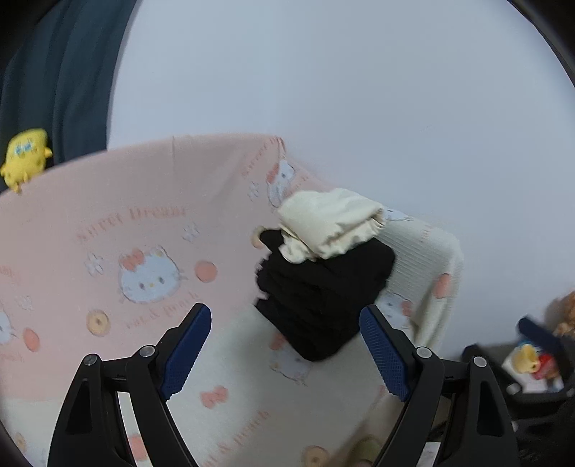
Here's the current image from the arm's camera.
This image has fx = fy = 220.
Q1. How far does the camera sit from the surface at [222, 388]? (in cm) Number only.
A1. 35.8

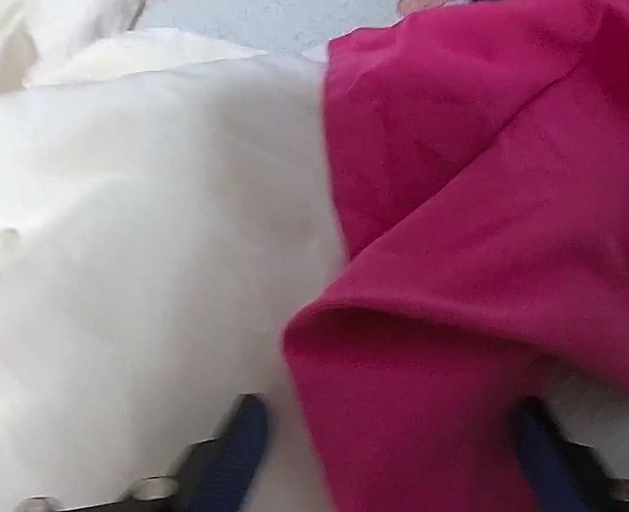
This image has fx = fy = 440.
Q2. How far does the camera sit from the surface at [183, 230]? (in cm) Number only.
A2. 14.8

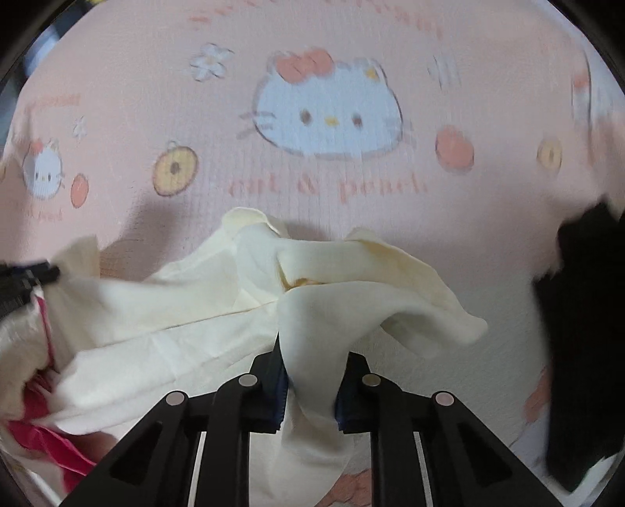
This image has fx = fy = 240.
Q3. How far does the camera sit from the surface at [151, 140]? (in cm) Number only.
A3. 24.9

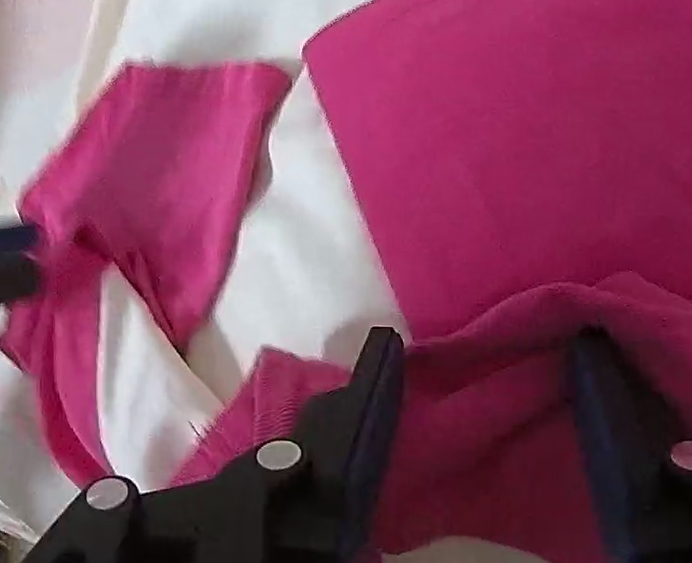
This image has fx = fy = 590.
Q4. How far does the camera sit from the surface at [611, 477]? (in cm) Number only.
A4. 7.3

